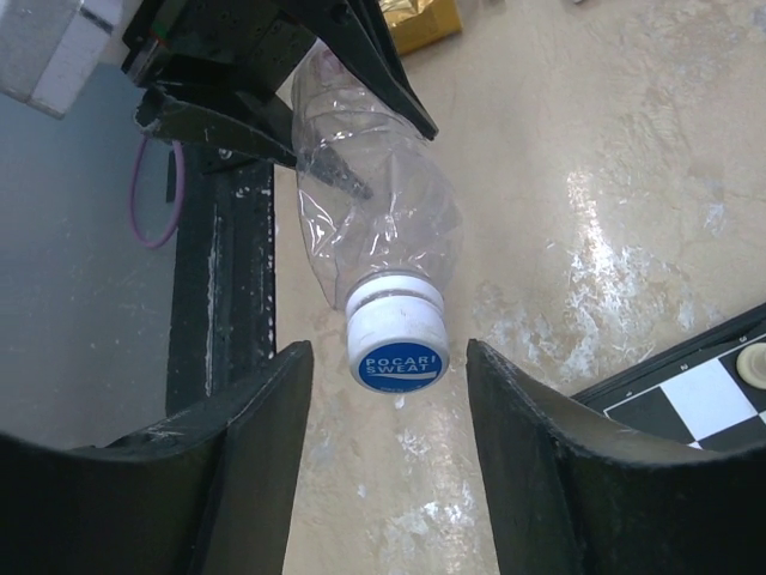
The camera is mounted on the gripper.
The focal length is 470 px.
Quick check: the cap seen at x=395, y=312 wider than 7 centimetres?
nope
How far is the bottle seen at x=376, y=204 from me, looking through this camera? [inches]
approx. 6.2 inches
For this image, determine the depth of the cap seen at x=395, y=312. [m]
approx. 0.133 metres
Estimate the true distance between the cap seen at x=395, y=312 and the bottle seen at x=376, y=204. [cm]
approx. 4.3 centimetres
